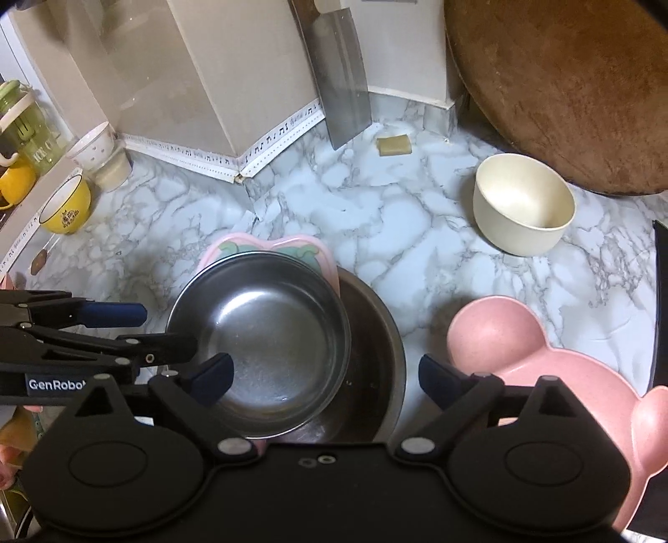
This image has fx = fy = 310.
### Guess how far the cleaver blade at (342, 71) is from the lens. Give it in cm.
Roughly 34.7 cm.

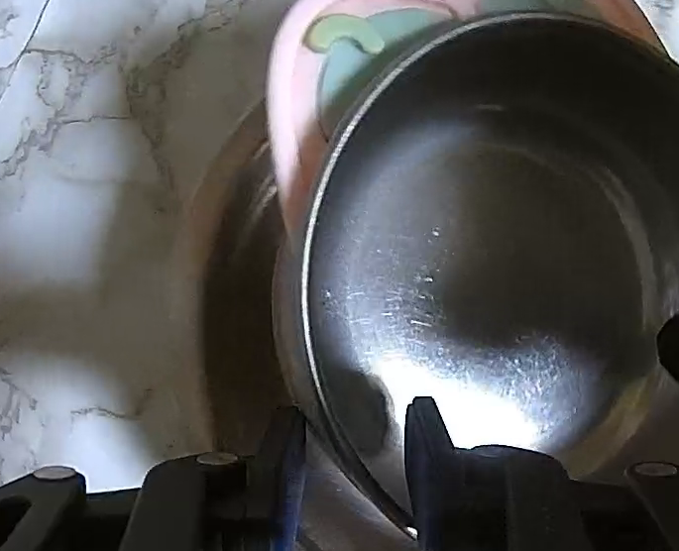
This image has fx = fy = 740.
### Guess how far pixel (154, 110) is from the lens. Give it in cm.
Roughly 24.6 cm.

